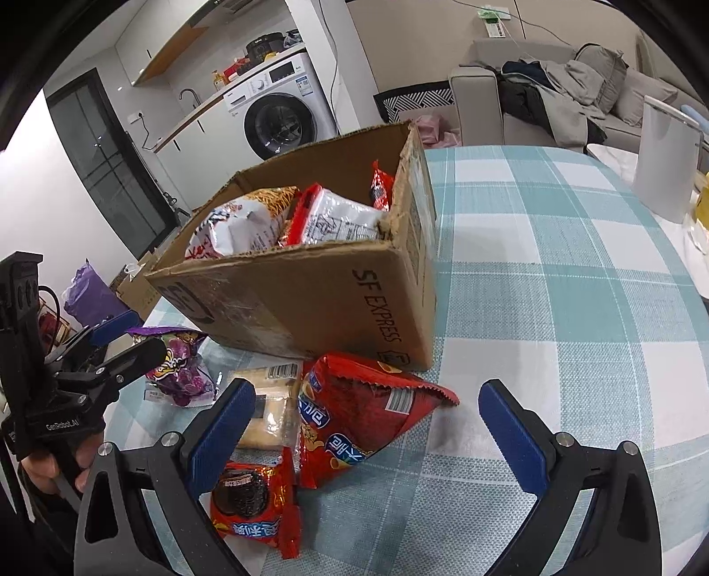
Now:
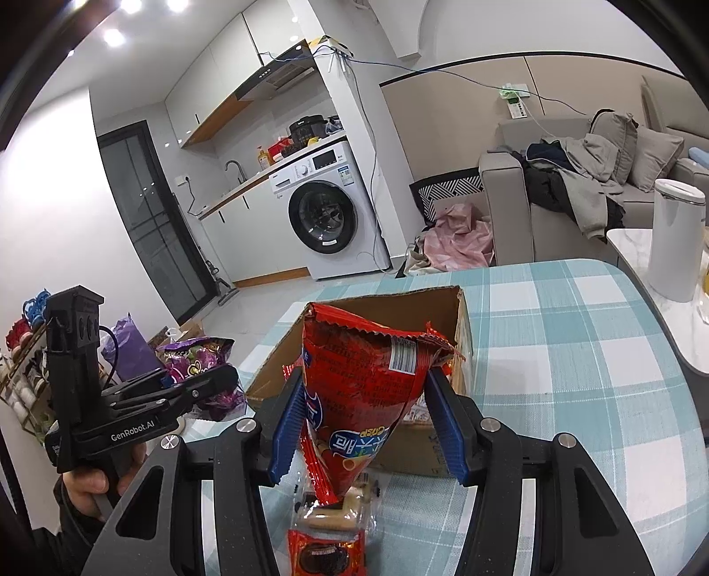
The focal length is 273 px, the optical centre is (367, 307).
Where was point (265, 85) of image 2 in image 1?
[221, 10]
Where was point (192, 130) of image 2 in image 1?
[144, 67]
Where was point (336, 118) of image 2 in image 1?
[295, 31]
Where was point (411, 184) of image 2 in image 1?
[375, 95]
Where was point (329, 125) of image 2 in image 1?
[288, 39]
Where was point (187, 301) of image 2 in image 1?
[147, 237]
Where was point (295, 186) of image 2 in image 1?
[251, 101]
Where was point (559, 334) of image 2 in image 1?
[541, 207]
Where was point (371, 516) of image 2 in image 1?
[301, 428]
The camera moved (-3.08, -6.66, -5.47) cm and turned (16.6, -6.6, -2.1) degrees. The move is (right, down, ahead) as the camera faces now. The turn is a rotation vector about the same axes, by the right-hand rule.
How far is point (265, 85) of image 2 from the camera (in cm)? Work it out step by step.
In image 1: (221, 10)
Lens distortion: too large to triangulate
Depth by eye ~ 146.6 cm
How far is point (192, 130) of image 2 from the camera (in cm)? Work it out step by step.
In image 1: (144, 67)
Lens distortion: too large to triangulate
Depth by eye ~ 173.5 cm
